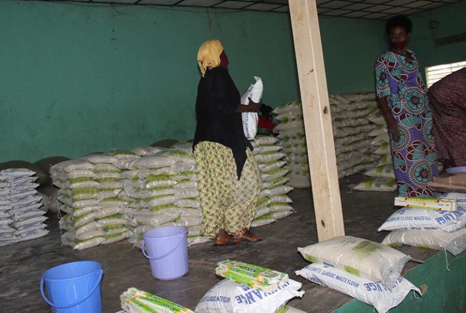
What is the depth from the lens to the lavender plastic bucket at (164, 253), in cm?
290.4
